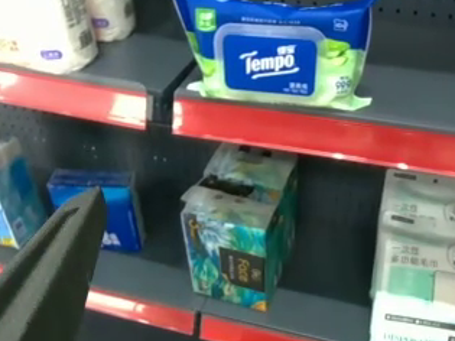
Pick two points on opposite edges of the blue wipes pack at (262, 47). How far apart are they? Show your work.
True size: about 17.8 cm
Edge pixels: (191, 44), (366, 52)
Apparent size = sqrt((366 - 191)^2 + (52 - 44)^2) = 175 px
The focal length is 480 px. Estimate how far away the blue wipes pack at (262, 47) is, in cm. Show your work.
Distance from the camera = focal length * true size / apparent size = 480 * 17.8 / 175 = 48.8 cm
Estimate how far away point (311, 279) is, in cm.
83.9
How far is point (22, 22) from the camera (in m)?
0.519
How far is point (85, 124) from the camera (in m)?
0.943
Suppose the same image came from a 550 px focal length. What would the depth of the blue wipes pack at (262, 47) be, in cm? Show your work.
Distance from the camera = focal length * true size / apparent size = 550 * 17.8 / 175 = 55.9 cm
